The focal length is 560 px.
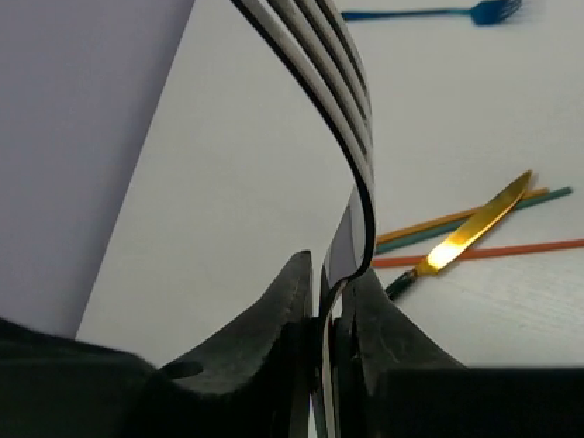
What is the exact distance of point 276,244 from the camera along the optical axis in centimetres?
52.7

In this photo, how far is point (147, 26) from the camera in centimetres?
75.7

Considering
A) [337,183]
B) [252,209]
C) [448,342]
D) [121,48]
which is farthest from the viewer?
[121,48]

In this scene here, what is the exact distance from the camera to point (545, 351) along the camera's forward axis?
335 mm

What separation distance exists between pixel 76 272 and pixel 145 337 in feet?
0.595

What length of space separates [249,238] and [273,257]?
0.138 feet

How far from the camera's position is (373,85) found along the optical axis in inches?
19.28

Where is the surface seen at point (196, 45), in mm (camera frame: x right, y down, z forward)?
(-123, -225, 726)

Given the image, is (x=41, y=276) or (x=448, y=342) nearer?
(x=448, y=342)

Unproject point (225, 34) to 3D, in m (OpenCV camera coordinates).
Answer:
(-0.081, -0.227, 0.685)

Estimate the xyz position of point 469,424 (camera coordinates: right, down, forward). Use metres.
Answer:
(0.010, 0.012, 0.031)

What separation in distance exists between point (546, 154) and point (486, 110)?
0.204 ft

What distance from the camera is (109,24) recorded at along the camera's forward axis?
724 millimetres

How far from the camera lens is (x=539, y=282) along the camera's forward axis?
1.138 feet

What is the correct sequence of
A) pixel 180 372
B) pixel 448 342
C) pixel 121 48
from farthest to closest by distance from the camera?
pixel 121 48 → pixel 448 342 → pixel 180 372

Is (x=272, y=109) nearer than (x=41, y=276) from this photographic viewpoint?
Yes

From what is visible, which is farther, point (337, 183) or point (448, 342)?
point (337, 183)

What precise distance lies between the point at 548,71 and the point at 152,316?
47.3 centimetres

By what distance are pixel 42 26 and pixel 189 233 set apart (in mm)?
308

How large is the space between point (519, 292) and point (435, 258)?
0.067 m

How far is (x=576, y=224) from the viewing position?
339 mm

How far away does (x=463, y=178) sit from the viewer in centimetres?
40.4

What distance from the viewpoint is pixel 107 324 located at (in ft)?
2.282
